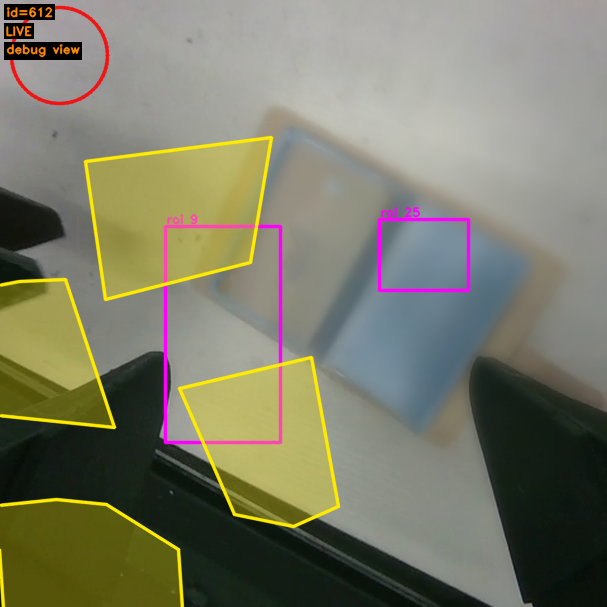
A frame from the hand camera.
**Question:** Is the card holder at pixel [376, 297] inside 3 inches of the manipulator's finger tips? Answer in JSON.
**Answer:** {"value": false}

